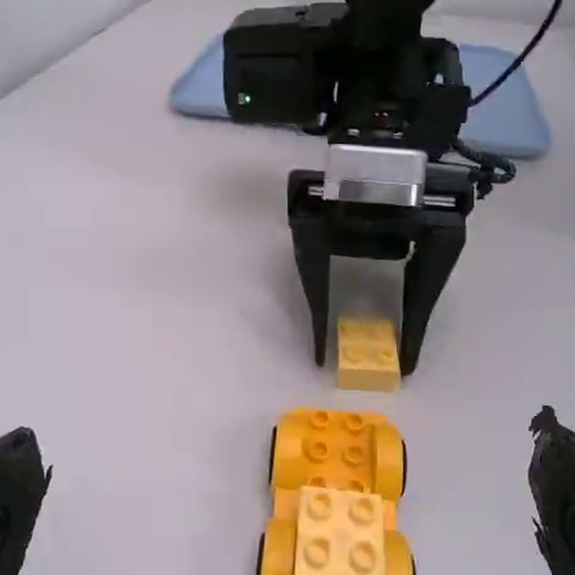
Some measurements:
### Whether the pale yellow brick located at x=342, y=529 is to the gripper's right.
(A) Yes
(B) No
A

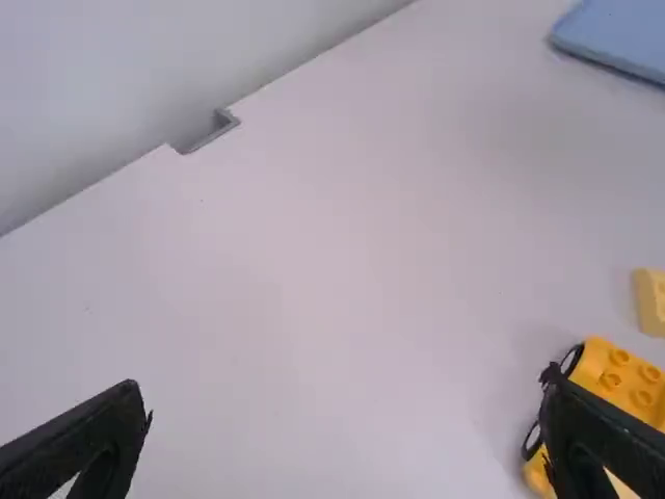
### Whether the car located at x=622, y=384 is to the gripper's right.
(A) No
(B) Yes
B

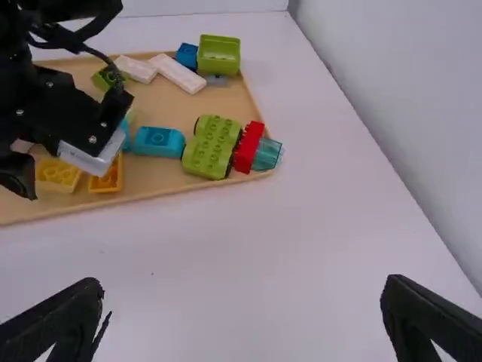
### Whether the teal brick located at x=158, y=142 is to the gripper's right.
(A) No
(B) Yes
A

